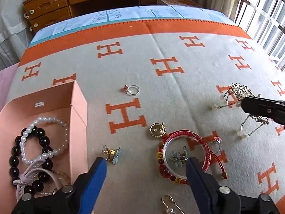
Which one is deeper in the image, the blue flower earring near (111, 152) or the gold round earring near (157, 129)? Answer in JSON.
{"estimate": "gold round earring"}
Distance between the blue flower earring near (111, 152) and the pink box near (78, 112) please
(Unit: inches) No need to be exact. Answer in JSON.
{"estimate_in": 2}
